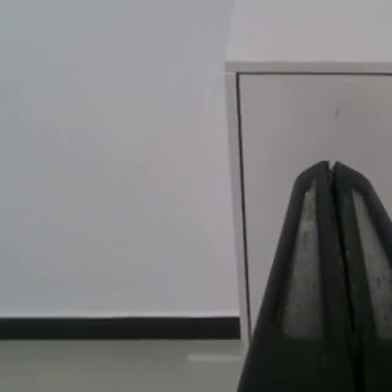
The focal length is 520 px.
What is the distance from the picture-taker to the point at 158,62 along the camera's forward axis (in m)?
0.741

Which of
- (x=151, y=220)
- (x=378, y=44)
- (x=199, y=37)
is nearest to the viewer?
(x=378, y=44)

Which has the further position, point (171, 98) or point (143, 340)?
point (143, 340)

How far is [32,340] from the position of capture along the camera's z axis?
1.168 m

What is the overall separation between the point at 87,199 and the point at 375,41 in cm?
60.9

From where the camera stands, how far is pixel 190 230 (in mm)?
935

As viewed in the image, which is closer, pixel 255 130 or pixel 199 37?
pixel 255 130

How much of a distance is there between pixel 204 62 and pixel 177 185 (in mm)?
224

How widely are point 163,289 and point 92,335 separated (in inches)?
8.03

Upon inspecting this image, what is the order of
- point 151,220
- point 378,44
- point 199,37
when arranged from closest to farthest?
point 378,44 < point 199,37 < point 151,220

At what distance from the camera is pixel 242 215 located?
0.493 m

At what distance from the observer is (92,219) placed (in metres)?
0.944

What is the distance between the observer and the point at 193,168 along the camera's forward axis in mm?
847

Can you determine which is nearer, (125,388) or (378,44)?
(378,44)

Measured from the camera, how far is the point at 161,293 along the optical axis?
1.052 metres

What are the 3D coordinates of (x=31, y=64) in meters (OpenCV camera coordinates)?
(-0.224, -0.183, 0.770)

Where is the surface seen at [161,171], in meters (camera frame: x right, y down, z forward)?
(-0.051, -0.039, 0.859)

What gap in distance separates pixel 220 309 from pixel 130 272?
0.199 metres

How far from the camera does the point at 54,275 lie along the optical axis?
1.050 metres

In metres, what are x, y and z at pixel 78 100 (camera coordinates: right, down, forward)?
(-0.167, -0.139, 0.796)

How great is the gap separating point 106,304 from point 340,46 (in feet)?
2.664

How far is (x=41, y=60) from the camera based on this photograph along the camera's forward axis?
766mm

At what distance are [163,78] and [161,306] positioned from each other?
19.95 inches
